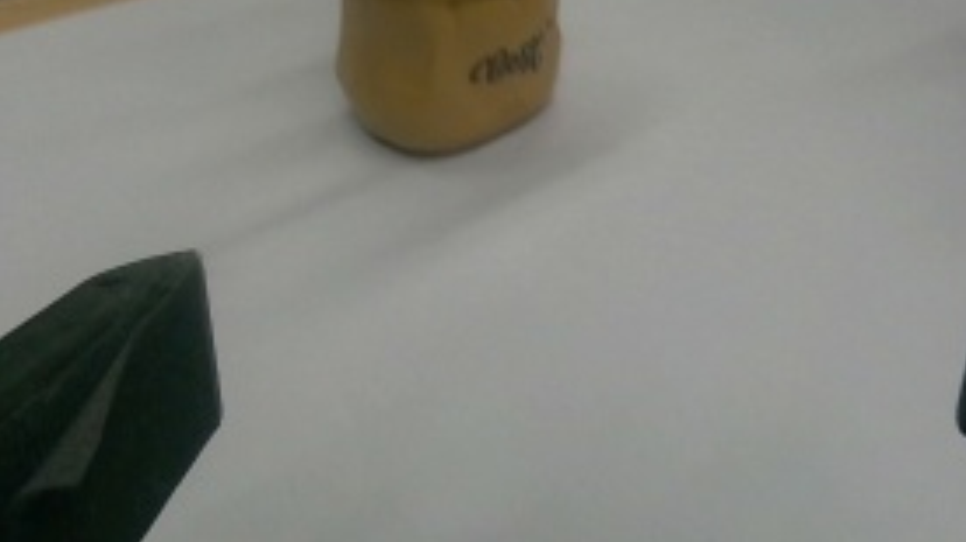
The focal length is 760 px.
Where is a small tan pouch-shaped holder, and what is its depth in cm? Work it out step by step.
Location: (453, 40)
Edge pixels: (344, 10), (554, 10)
Size in pixels = 554 - 344 = 210 px
Real size ≈ 7.2 cm
Distance from the camera = focal length × real size / size in pixels = 760 × 7.2 / 210 = 26.1 cm
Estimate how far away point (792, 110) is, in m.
0.305
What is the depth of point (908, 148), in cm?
28.5
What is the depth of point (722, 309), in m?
0.222
